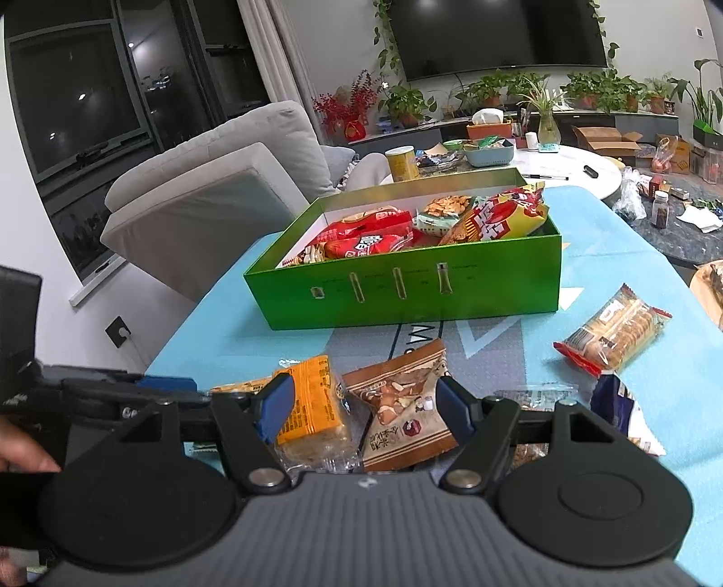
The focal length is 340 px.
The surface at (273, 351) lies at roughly 12 inches from the camera.
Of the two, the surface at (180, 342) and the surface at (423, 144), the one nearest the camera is the surface at (180, 342).
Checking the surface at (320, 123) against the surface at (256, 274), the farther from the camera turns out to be the surface at (320, 123).
